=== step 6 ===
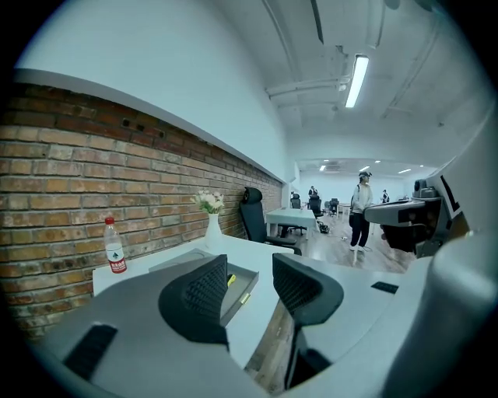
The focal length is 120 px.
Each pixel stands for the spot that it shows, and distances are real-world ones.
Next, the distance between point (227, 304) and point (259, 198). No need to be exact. 1.1 meters.
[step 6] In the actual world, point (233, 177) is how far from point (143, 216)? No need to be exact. 0.8 meters.
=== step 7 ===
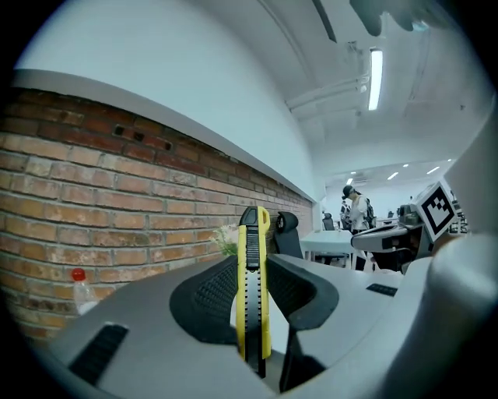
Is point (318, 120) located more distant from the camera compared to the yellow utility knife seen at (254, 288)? Yes.
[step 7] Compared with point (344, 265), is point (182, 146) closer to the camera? Yes.
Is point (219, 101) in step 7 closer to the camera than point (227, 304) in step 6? No.
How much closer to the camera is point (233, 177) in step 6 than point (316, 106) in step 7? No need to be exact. 0.6 meters.
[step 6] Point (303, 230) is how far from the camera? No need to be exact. 3.1 meters.
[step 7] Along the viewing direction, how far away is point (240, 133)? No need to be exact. 0.5 meters.
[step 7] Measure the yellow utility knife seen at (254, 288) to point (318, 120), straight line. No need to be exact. 2.9 meters.
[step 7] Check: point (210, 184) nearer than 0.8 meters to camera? Yes.
